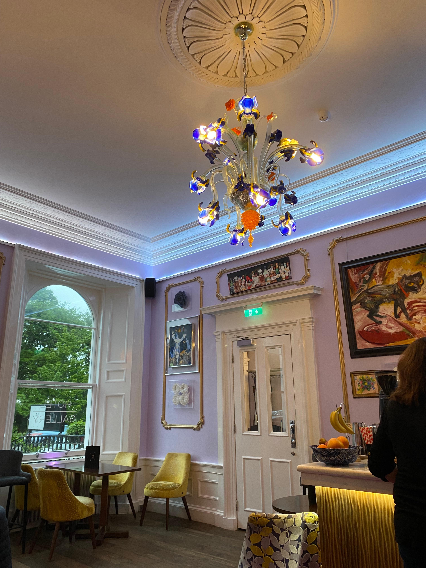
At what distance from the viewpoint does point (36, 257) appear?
17.8ft

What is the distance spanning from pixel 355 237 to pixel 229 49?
8.21 feet

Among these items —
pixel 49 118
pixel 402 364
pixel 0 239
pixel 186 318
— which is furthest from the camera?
pixel 186 318

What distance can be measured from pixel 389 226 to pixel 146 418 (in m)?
4.38

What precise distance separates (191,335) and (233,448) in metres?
1.64

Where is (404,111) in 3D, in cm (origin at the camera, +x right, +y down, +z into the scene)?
(171, -154, 378)

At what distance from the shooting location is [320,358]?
4703 millimetres

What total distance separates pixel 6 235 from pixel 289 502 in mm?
4339

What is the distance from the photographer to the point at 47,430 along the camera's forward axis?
581 cm

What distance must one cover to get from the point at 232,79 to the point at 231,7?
64 cm

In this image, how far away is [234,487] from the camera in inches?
204

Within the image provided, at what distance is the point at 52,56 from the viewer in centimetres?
313

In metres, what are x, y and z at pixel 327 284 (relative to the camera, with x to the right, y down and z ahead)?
(1.31, 0.01, 4.81)

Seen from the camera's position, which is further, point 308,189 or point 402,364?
point 308,189

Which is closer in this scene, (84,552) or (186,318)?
(84,552)

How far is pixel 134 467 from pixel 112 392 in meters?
1.52

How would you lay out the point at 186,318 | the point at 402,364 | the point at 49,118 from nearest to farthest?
1. the point at 402,364
2. the point at 49,118
3. the point at 186,318

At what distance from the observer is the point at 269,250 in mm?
5469

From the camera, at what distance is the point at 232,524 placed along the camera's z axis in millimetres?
5035

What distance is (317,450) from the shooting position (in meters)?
2.12

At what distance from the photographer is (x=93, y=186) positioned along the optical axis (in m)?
4.98

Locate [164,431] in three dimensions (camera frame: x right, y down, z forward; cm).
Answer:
(-70, 215, 616)

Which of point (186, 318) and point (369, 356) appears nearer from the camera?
point (369, 356)
